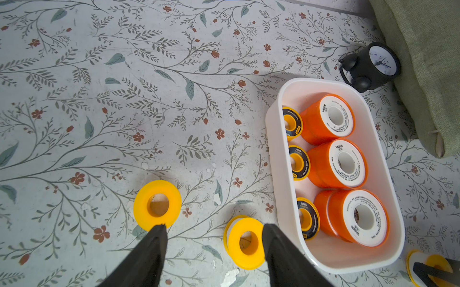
Prompt: Is my hand nearer to the orange spool at (328, 118) or to the yellow spool at (147, 219)?
Response: the yellow spool

Prompt: How far are the gripper fingertips from the white storage box at (339, 257)?
Response: 21.7 cm

Prompt: What distance along the pointing axis separates the jaws from the alarm clock at (372, 66)?
Response: 29.5 cm

